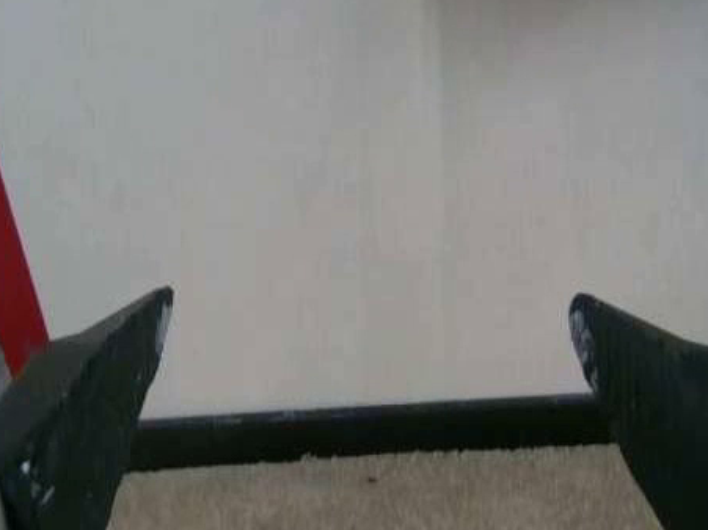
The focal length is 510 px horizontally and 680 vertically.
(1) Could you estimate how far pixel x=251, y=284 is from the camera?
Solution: It's 50.6 cm away.
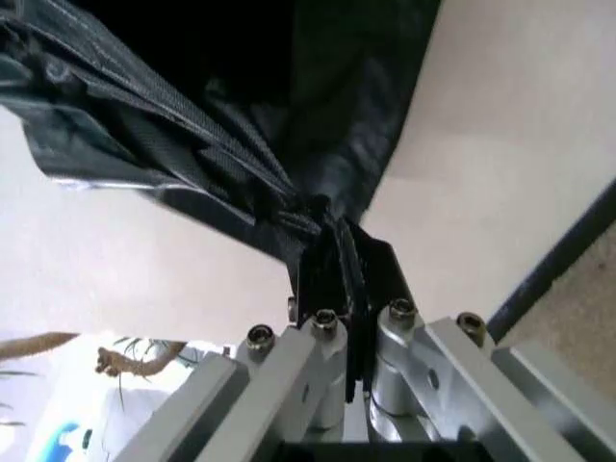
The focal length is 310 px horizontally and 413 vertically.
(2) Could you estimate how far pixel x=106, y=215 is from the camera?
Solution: It's 43.4 cm away.
